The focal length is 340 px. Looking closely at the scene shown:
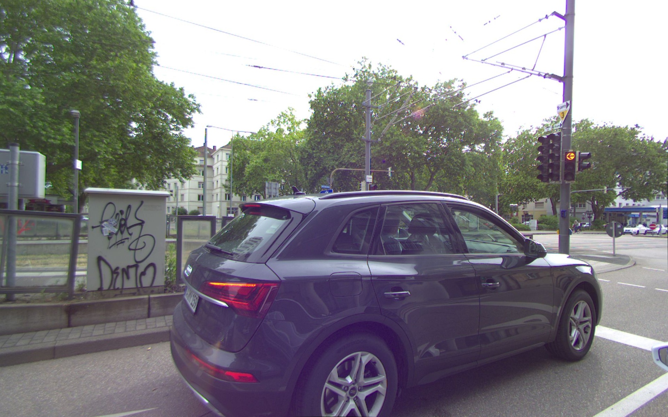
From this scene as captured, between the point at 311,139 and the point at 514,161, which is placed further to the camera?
the point at 514,161

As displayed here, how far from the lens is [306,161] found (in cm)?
4476

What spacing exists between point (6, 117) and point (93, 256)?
78.7 feet

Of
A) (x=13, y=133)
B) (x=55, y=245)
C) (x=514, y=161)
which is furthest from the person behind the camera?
(x=514, y=161)

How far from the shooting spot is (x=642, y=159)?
2475 inches

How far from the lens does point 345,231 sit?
2469mm

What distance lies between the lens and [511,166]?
75.6 meters

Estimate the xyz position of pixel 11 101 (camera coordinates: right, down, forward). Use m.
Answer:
(-18.43, -5.96, 19.41)

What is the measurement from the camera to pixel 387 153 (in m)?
38.3

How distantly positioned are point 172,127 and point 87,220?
3708cm

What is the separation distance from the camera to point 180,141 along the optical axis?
1209 inches

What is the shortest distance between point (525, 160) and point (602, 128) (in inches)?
662

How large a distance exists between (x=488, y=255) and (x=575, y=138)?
2907 inches

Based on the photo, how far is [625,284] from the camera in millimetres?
7292

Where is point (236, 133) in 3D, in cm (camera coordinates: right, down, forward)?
(-1937, -1431, 6605)

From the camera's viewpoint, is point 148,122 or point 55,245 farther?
point 148,122

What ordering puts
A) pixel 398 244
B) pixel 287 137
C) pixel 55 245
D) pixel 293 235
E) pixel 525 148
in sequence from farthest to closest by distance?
pixel 525 148
pixel 287 137
pixel 55 245
pixel 398 244
pixel 293 235

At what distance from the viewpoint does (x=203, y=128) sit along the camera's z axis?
3127 cm

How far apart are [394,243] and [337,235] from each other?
126 cm

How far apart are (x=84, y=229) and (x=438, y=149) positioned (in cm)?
3639

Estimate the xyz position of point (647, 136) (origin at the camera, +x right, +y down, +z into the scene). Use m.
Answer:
(54.06, -12.44, 59.61)

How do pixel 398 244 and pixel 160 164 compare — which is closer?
pixel 398 244

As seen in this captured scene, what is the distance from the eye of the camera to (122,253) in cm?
408
